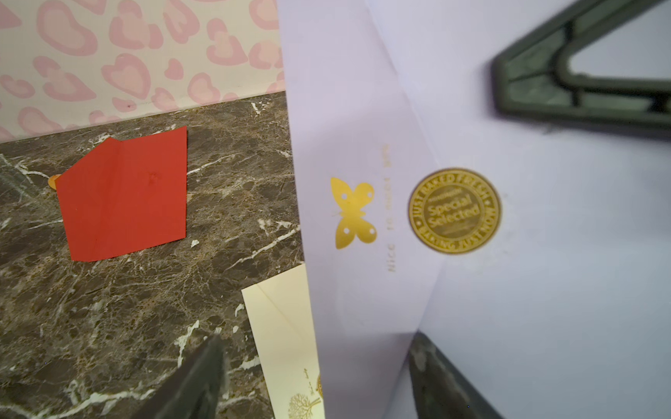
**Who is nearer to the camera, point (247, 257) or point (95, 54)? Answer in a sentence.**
Point (247, 257) is closer.

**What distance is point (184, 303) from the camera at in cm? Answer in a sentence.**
That's 27.1 centimetres.

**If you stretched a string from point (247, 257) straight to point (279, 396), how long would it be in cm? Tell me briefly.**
Around 13.6 centimetres.

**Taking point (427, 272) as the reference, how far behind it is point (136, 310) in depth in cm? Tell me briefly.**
By about 18.0 centimetres.

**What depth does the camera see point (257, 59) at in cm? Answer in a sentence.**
It's roughly 47.0 centimetres from the lens.

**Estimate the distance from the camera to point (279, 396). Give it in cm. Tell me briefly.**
23.2 centimetres.

